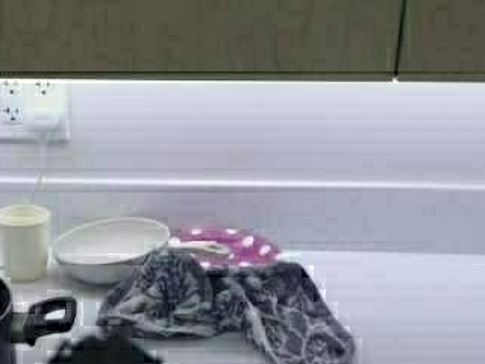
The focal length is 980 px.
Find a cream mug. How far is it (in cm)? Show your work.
Location: (18, 241)
Edge pixels: (18, 203), (18, 281)
Apparent span = 281 - 203 = 78 px
Actual span ~ 10.2 cm
Distance = focal length * actual span / apparent span = 980 * 10.2 / 78 = 128.2 cm
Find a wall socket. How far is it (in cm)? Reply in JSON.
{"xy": [28, 108], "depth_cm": 129.7}
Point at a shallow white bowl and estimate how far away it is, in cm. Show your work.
Location: (109, 247)
Edge pixels: (58, 264), (168, 236)
Apparent span = sqrt((168 - 58)**2 + (264 - 236)**2) = 114 px
Actual span ~ 15.1 cm
Distance = focal length * actual span / apparent span = 980 * 15.1 / 114 = 129.8 cm
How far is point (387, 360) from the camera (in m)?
1.084
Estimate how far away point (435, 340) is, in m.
1.128
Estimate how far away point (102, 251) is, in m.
1.307
